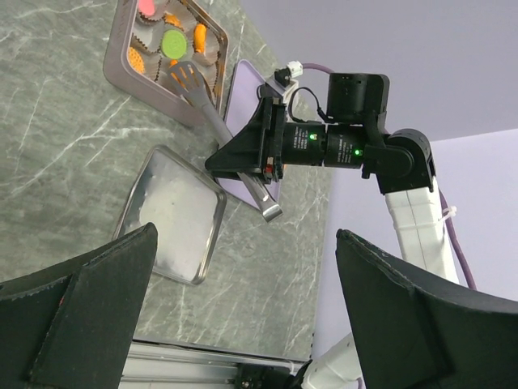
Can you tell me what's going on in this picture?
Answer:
A robot arm with a black gripper holds a metal utensil over a grey marbled countertop with several trays, one of them holding small colourful items.
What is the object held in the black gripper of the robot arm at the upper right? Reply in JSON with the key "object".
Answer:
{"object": "metal tongs or a fork-like utensil"}
How far should the jaws open to grab the object at (173, 40) (millimeters)? Number only.
Answer:
40
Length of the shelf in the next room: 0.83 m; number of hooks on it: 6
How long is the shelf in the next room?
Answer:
The shelf in the next room is 0.83 m long.
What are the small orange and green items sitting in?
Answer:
A tray with compartments
